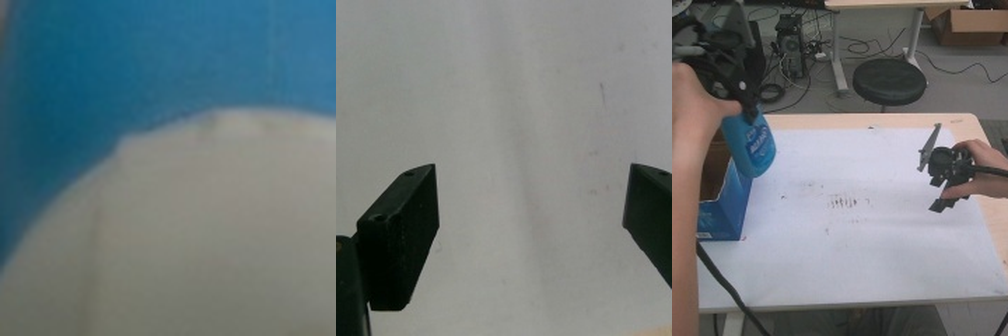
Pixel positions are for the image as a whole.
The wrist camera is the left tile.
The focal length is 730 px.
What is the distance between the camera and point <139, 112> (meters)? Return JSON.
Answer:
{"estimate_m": 0.064}
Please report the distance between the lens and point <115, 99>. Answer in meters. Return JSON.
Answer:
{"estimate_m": 0.066}
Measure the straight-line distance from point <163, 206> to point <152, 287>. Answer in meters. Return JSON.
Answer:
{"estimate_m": 0.006}
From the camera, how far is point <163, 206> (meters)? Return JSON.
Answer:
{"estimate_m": 0.058}
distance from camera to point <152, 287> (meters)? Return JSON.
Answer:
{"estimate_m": 0.056}
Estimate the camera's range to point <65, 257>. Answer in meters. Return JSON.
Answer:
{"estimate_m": 0.058}
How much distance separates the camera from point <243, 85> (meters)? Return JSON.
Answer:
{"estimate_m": 0.063}
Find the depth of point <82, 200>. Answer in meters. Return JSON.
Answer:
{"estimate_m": 0.060}
